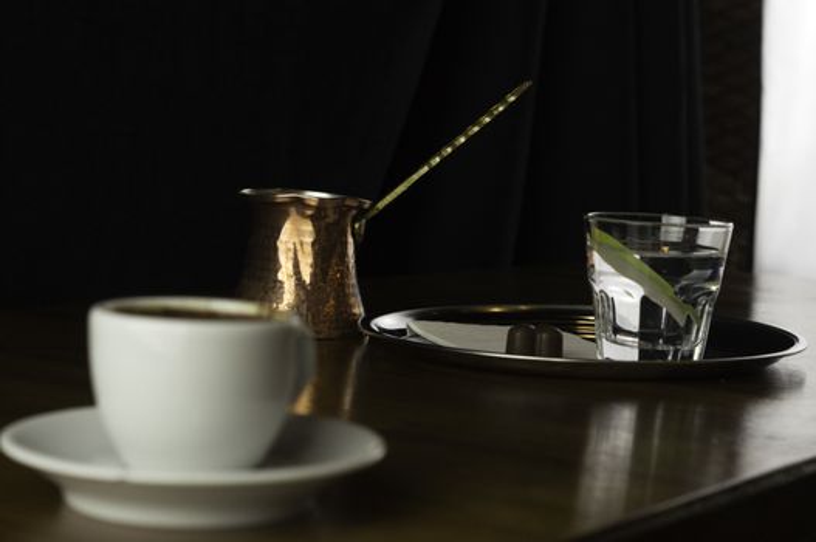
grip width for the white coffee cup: 9 centimetres.
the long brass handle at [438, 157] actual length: 14 centimetres.
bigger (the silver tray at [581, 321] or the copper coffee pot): The silver tray.
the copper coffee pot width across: 9 centimetres.
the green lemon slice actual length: 8 centimetres.
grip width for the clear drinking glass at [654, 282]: 8 centimetres.
